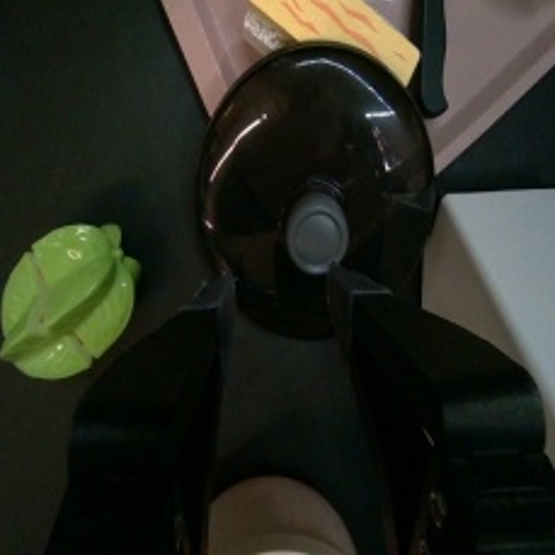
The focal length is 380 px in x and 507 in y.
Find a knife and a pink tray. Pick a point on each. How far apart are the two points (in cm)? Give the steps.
Knife: pixel (427, 25), depth ≈ 18.5 cm
Pink tray: pixel (505, 30), depth ≈ 19.9 cm
Offset across the image ≈ 4.8 cm
Depth offset = 19.9 − 18.5 = 1.4 cm
Distance = √(offset across the image² + depth offset²) = √(4.8² + 1.4²) = 5.0 cm
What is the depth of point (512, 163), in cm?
20.8
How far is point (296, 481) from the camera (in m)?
0.224
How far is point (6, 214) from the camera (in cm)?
20.5
